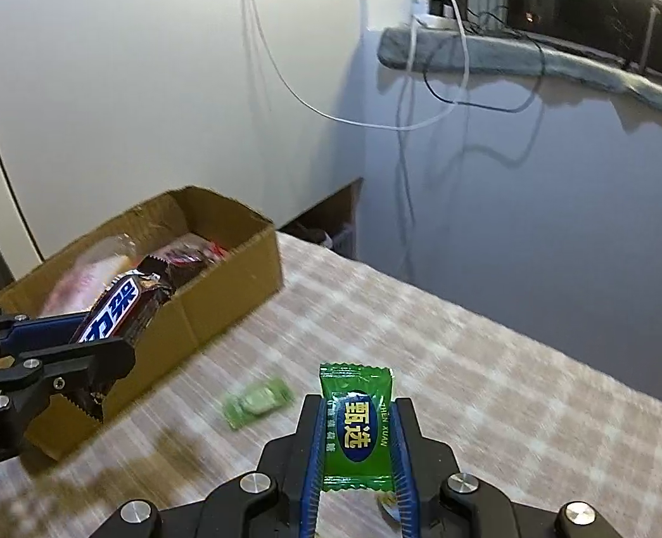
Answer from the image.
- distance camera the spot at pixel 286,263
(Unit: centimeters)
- 37.5 cm from the camera.
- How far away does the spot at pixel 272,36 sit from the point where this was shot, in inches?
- Close to 19.8 in.
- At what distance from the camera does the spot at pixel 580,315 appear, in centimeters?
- Around 64.0 cm.
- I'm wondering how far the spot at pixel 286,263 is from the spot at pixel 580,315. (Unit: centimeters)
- Around 59.4 cm, point to point.
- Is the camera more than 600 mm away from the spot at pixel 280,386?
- Nope
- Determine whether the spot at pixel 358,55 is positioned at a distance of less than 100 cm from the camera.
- Yep
